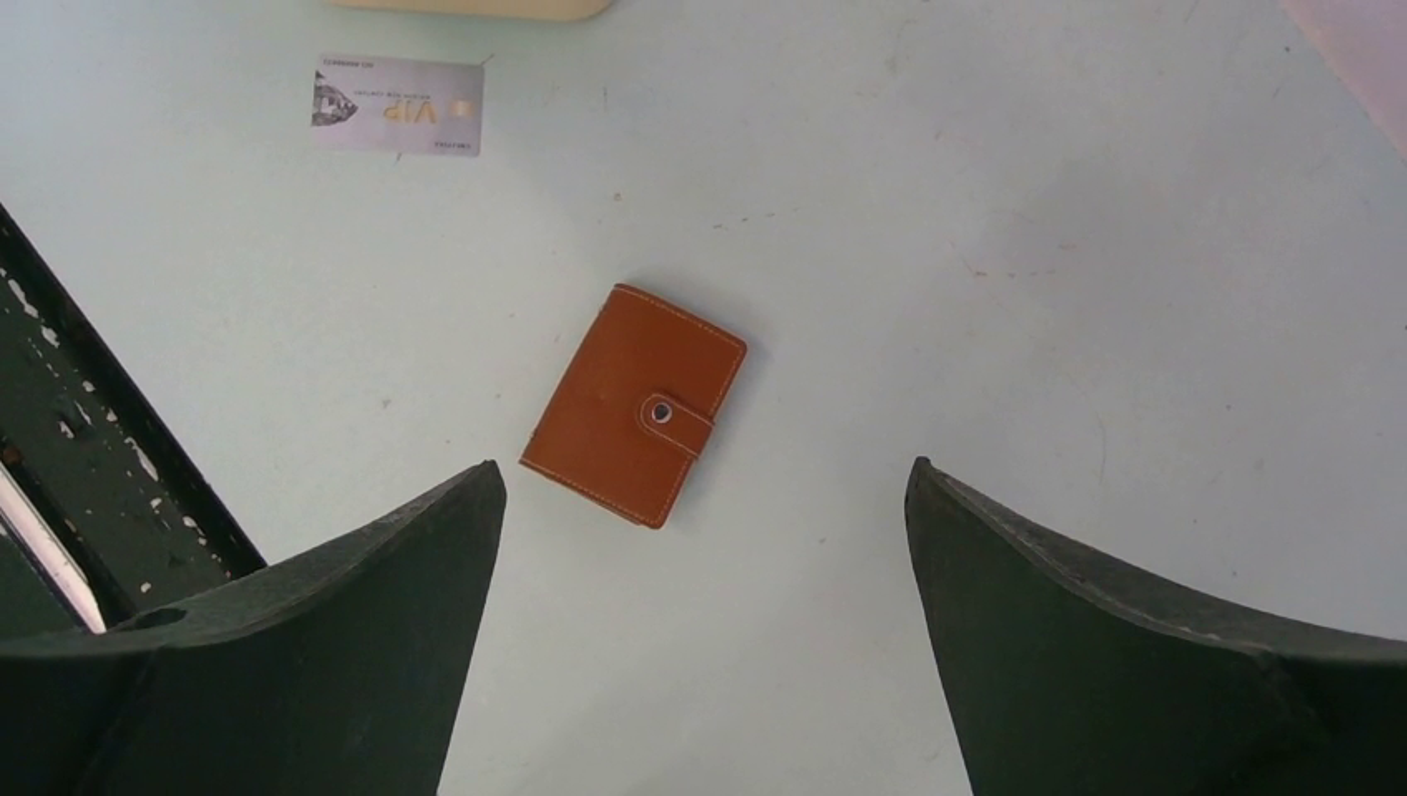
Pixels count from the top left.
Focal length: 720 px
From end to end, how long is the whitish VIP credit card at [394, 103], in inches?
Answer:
Estimated 3.4 in.
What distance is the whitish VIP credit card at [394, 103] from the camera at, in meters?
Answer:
It's 0.379 m away.
